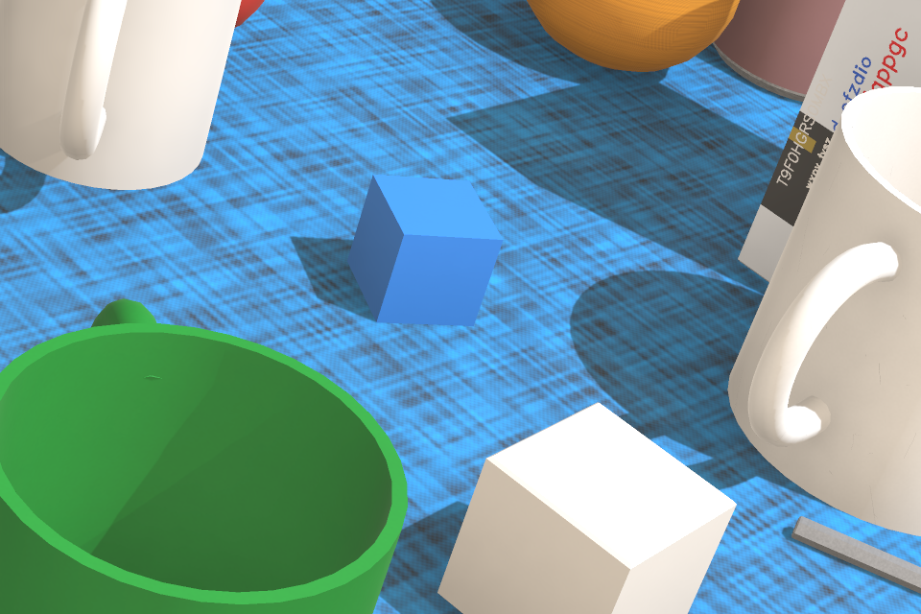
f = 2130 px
Question: i need the depth for the mug at x=188, y=478
[centimeters] Number only.
Answer: 44.0

Question: i need the depth for the block at x=423, y=250
[centimeters] Number only.
Answer: 57.5

Question: i need the depth for point x=875, y=109
[centimeters] Number only.
Answer: 58.7

Question: i need the depth for the cube at x=585, y=526
[centimeters] Number only.
Answer: 46.4

Question: i need the depth for point x=814, y=101
[centimeters] Number only.
Answer: 63.7

Question: i need the depth for point x=172, y=548
[centimeters] Number only.
Answer: 45.0

Question: Is point x=205, y=416 out past 60 centimeters from the camera? True or false?
Answer: false

